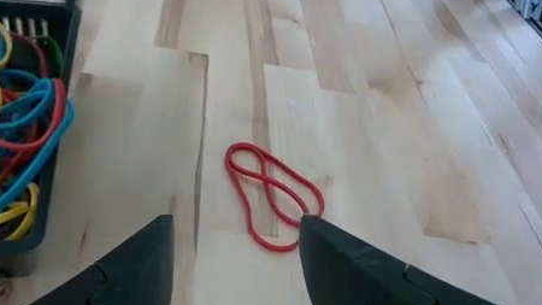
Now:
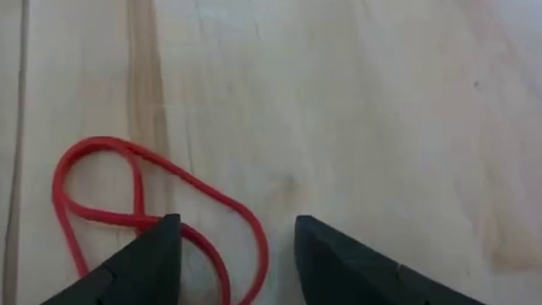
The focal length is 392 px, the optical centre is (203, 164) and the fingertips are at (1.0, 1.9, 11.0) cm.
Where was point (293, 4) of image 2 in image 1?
[333, 107]
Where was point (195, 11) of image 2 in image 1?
[286, 99]
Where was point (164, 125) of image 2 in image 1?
[269, 140]
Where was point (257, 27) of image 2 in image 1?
[315, 112]
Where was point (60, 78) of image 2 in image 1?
[222, 114]
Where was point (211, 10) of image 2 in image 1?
[293, 100]
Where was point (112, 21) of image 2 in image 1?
[244, 95]
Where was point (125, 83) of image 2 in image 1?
[251, 121]
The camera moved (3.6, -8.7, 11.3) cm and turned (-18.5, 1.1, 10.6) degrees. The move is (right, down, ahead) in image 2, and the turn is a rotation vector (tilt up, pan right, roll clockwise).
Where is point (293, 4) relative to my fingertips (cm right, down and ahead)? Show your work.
In image 1: (333, 107)
Lens distortion: small
Corrected for the turn = (333, 107) rotated by (18.5, -1.1, -10.6) degrees = (313, -59)
Disparity in y = -59 - 4 = -63 px
Pixels from centre = -59 - 164 = -223 px
Depth = (focal length × move down - pixels from centre × move ahead) / disparity = (392 × (-8.7) - (-223) × 11.3) / (-63) = (-3410.4 - (-2519.9)) / (-63) = -890.5 / (-63) = 14.1 cm
Right of the camera = (x - centre x) × depth / focal length = (293 - 203) × 14.1 / 392 = 3.2 cm
Down from the camera = (y - centre y) × depth / focal length = (4 - 164) × 14.1 / 392 = -5.8 cm
Offset = (right, down, depth) - fingertips = (3.2, -5.8, 14.1) - (1.0, 1.9, 11.0) = (2.2, -7.7, 3.1) cm
Would the fingertips close on that exact spot? no
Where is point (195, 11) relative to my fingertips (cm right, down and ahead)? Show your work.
In image 1: (286, 99)
Lens distortion: small
Corrected for the turn = (286, 99) rotated by (18.5, -1.1, -10.6) degrees = (260, -58)
Disparity in y = -58 - 11 = -69 px
Pixels from centre = -58 - 164 = -222 px
Depth = (focal length × move down - pixels from centre × move ahead) / disparity = (392 × (-8.7) - (-222) × 11.3) / (-69) = (-3410.4 - (-2508.6)) / (-69) = -901.8 / (-69) = 13.1 cm
Right of the camera = (x - centre x) × depth / focal length = (195 - 203) × 13.1 / 392 = -0.3 cm
Down from the camera = (y - centre y) × depth / focal length = (11 - 164) × 13.1 / 392 = -5.1 cm
Offset = (right, down, depth) - fingertips = (-0.3, -5.1, 13.1) - (1.0, 1.9, 11.0) = (-1.3, -7.0, 2.1) cm
Would the fingertips close on that exact spot? no
